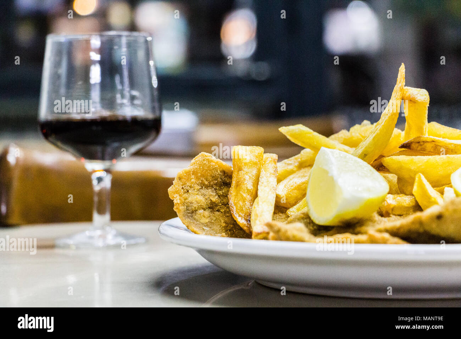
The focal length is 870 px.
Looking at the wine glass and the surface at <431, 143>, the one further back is the wine glass.
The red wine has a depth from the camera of 56cm.
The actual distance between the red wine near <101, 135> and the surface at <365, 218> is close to 24cm.
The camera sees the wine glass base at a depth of 54cm.
